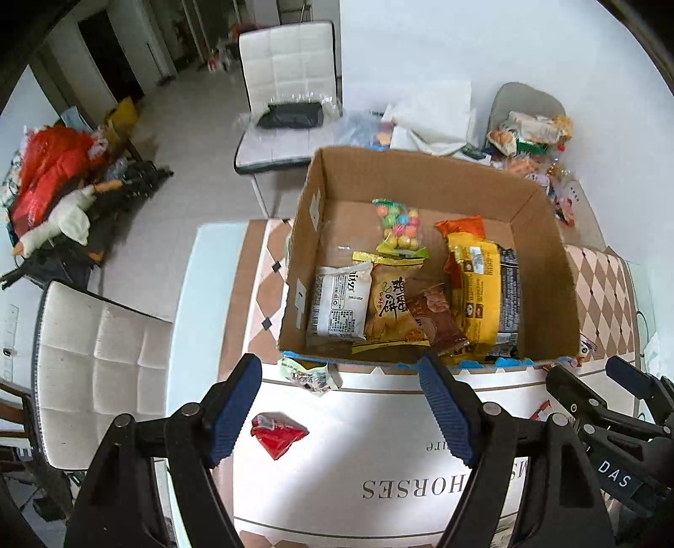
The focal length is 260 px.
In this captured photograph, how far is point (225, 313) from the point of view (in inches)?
13.45

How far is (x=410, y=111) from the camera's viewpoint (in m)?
0.721

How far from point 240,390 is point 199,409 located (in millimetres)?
21

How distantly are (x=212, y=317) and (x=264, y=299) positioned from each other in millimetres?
85

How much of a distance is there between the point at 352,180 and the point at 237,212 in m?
1.140

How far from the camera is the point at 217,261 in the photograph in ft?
1.216

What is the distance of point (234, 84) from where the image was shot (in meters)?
1.913

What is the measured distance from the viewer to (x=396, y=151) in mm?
285

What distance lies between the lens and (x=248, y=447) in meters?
0.276

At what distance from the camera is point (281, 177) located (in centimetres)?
134.2

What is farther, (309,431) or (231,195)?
(231,195)

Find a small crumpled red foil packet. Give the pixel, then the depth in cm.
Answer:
(278,434), 26.5 cm

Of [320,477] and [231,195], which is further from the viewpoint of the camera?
[231,195]

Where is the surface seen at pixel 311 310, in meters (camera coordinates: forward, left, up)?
(0.314, 0.036, -0.027)

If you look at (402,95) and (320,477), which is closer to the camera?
(320,477)

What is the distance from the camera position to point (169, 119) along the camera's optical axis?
1.786 metres

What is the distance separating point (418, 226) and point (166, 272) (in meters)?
1.352

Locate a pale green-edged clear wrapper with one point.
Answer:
[310, 377]

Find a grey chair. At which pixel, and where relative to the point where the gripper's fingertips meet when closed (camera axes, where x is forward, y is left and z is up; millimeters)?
[522, 101], offset (478, -703, 754)

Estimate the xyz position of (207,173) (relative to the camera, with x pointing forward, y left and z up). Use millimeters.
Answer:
(1411, 875, 749)
